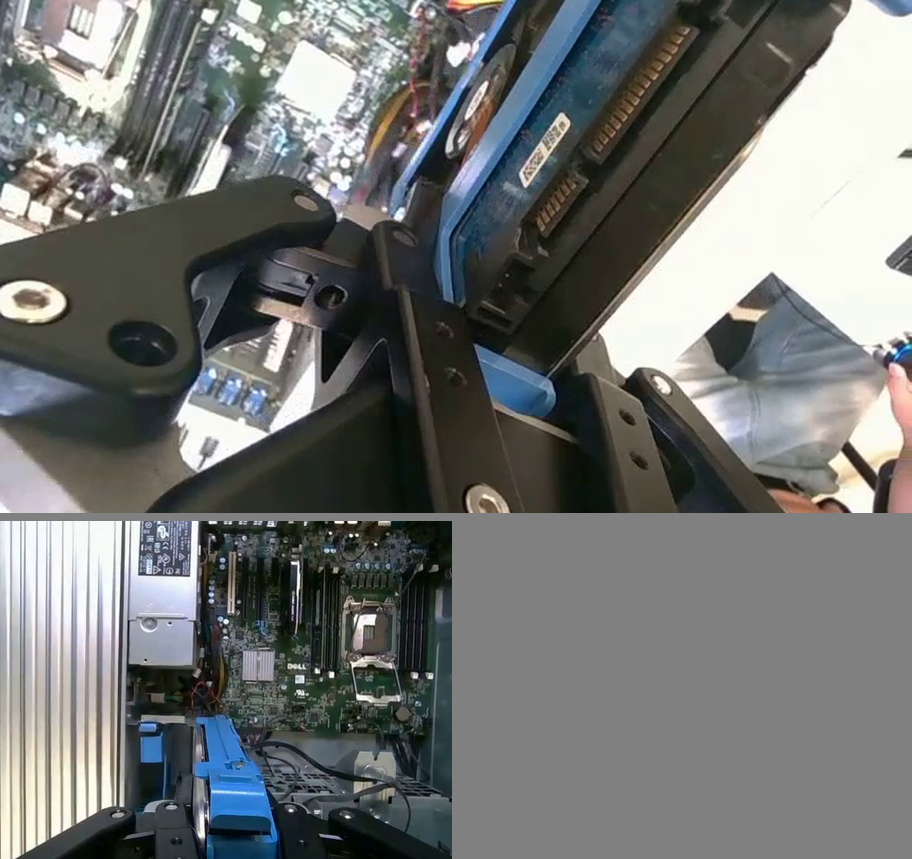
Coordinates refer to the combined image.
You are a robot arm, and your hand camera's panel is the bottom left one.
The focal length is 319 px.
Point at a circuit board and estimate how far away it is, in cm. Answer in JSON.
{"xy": [316, 639], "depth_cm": 44.6}
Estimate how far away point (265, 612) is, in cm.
45.0
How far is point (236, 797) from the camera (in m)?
0.096
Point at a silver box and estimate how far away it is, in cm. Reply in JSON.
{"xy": [165, 583], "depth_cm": 30.8}
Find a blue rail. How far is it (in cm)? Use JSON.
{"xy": [231, 792], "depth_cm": 9.8}
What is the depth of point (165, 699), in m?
0.379
